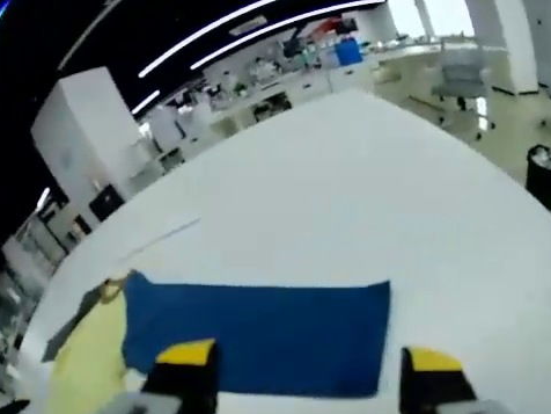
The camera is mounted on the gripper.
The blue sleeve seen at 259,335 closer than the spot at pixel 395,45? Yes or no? Yes.
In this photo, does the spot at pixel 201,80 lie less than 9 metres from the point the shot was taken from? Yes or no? Yes.
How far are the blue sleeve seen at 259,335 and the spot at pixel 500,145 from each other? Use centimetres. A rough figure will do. Straight line: 219 centimetres.
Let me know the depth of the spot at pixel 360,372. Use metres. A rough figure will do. Maybe 0.12 metres.
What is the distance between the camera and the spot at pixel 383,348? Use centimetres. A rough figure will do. 13 centimetres from the camera.
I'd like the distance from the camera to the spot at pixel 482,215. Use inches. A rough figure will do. The camera is 7 inches from the spot at pixel 482,215.
